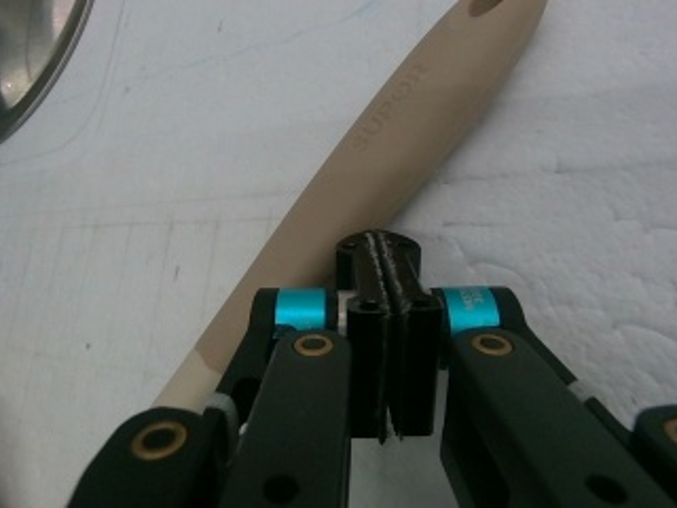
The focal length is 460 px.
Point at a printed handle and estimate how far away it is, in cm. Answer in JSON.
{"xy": [386, 136], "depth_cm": 9.6}
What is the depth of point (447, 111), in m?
0.102
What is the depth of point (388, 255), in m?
0.087
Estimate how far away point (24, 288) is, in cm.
18.0
